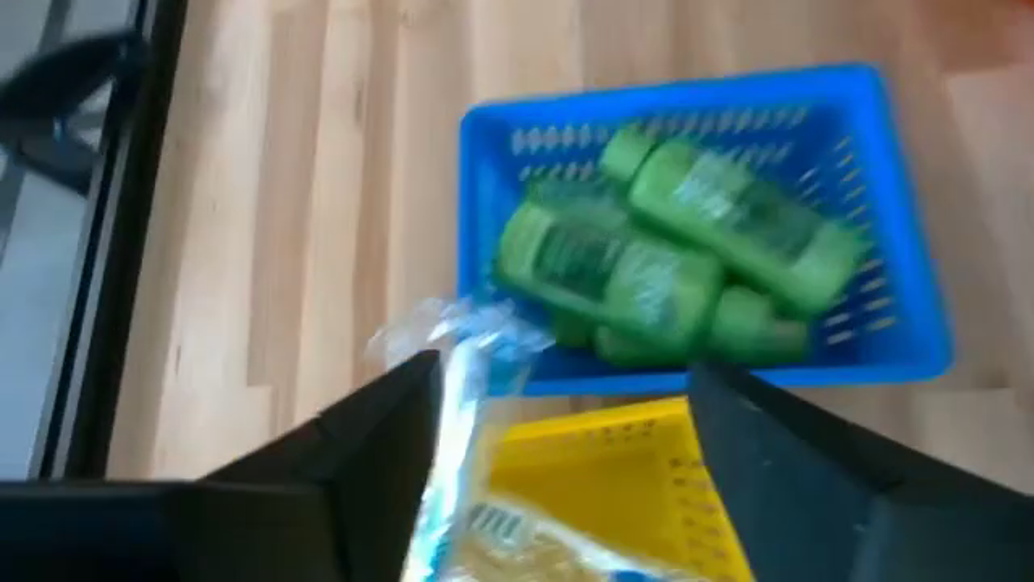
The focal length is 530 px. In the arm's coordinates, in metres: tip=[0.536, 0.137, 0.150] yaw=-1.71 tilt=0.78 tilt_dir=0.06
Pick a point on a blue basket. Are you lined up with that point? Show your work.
Blue basket: pixel (905, 307)
Going straight down, the gripper lands at: (589, 431)
Error right in the picture ≈ 0.099 m
Error up in the picture ≈ 0.034 m
Picture right, in the arm's axes = (cos(yaw), sin(yaw)) = (cos(-1.71), sin(-1.71)) = (-0.139, -0.990)
Picture up, in the arm's axes = (-sin(yaw), cos(yaw)) = (0.990, -0.139)
Move = error right * picture right + error up * picture up = 0.099 * (-0.139, -0.990) + 0.034 * (0.990, -0.139) = (0.020, -0.103) m
Goal = tip + move = (0.536, 0.137) + (0.020, -0.103) = (0.556, 0.034) m
Distance to move = sqrt(0.020^2 + (-0.103)^2) = 0.105 m
Lined up (within 0.02 m)? 0.105 >= 0.02, so no
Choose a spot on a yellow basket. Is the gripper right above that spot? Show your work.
Yellow basket: pixel (606, 495)
Going straight down, the gripper lands at: (589, 431)
Error right in the picture ≈ 0.001 m
Error up in the picture ≈ -0.017 m
Picture right, in the arm's axes = (cos(yaw), sin(yaw)) = (cos(-1.71), sin(-1.71)) = (-0.139, -0.990)
Picture up, in the arm's axes = (-sin(yaw), cos(yaw)) = (0.990, -0.139)
Move = error right * picture right + error up * picture up = 0.001 * (-0.139, -0.990) + (-0.017) * (0.990, -0.139) = (-0.017, 0.001) m
Goal = tip + move = (0.536, 0.137) + (-0.017, 0.001) = (0.519, 0.138) m
Distance to move = sqrt((-0.017)^2 + 0.001^2) = 0.017 m
Lined up (within 0.02 m)? 0.017 < 0.02, so yes
